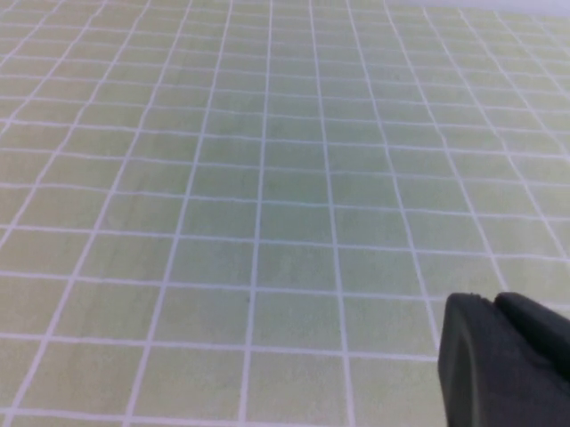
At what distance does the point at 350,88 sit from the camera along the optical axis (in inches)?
19.15

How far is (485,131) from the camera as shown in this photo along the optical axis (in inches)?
17.40

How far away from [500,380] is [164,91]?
1.399ft

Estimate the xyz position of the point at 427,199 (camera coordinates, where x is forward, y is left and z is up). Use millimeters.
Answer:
(365, -98, 18)

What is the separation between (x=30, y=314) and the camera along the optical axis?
27.6 cm

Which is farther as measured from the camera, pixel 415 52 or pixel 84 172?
pixel 415 52

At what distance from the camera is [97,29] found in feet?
1.782

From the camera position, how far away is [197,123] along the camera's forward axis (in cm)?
42.1

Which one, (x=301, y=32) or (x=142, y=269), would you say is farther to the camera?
(x=301, y=32)

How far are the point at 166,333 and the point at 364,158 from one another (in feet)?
0.659

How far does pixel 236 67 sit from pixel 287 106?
3.29 inches

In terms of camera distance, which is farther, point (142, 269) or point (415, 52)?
point (415, 52)

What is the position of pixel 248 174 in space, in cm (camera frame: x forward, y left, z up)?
(37.4, 2.3, 3.5)

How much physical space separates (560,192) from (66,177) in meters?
0.340

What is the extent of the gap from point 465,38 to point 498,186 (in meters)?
0.283

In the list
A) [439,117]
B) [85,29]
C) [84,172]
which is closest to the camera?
[84,172]

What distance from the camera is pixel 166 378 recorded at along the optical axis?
0.834ft

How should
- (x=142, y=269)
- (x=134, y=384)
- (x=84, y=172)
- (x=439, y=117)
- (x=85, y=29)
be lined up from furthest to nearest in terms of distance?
1. (x=85, y=29)
2. (x=439, y=117)
3. (x=84, y=172)
4. (x=142, y=269)
5. (x=134, y=384)

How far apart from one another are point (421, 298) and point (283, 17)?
1.378 ft

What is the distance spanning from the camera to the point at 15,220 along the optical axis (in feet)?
1.071

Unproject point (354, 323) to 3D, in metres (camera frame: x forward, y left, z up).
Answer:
(0.287, -0.039, -0.052)

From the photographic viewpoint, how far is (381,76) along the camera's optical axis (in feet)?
1.670

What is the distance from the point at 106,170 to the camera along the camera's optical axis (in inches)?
14.34
